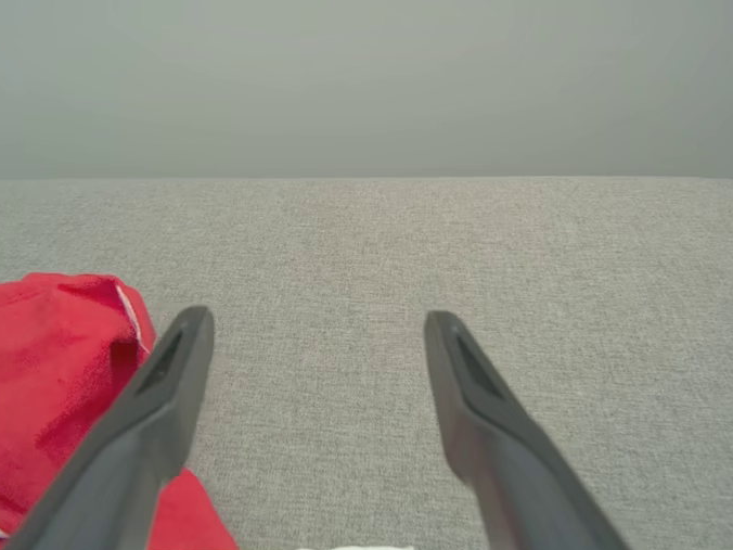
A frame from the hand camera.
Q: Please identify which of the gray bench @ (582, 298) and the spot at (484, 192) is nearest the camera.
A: Looks like the gray bench @ (582, 298).
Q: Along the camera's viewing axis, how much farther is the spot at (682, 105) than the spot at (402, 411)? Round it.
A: It's 31 centimetres deeper.
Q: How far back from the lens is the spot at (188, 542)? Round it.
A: That's 18 centimetres.
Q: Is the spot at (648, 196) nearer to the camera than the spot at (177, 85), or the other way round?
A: The spot at (648, 196) is in front.
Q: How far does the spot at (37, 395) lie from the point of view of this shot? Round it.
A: It's roughly 19 centimetres from the lens.
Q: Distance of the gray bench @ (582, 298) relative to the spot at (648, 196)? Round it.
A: They're about 14 centimetres apart.
